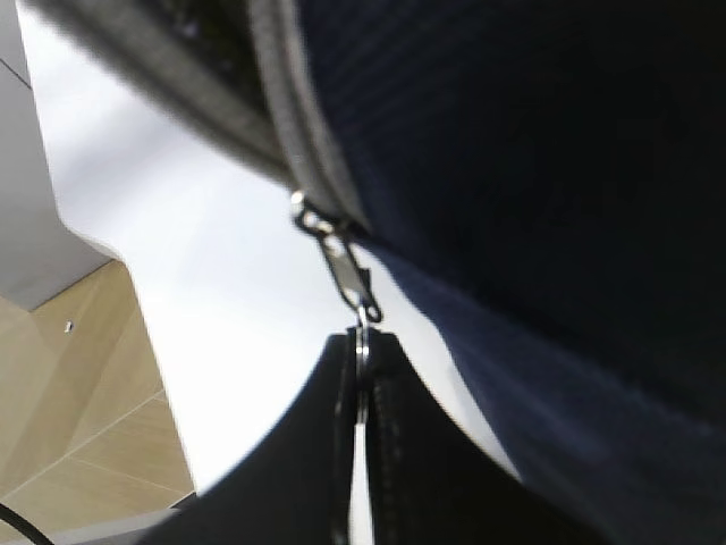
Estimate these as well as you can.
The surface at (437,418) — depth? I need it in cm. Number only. 8.4
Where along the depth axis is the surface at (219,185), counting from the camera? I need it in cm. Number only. 24.1
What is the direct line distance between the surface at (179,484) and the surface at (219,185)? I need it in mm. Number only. 962
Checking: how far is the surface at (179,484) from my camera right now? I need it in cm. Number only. 103.8
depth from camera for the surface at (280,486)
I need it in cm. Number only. 6.7
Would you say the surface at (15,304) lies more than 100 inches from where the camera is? No
